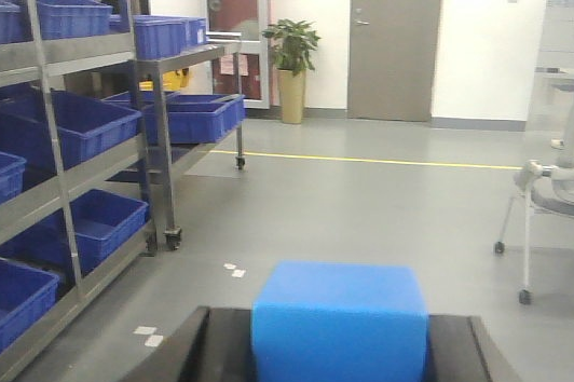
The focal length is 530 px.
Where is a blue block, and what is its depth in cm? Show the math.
Pixel: (339, 329)
Opposite edges: (256, 360), (422, 369)
Apparent span = √((422 − 256)² + (369 − 360)²) = 166 px
Real span ≈ 3.0 cm
Distance from the camera = focal length × real span ÷ apparent span = 530 × 3.0 ÷ 166 = 9.6 cm
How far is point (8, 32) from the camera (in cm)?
149.2
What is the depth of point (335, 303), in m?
0.096
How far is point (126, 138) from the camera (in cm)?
217.8
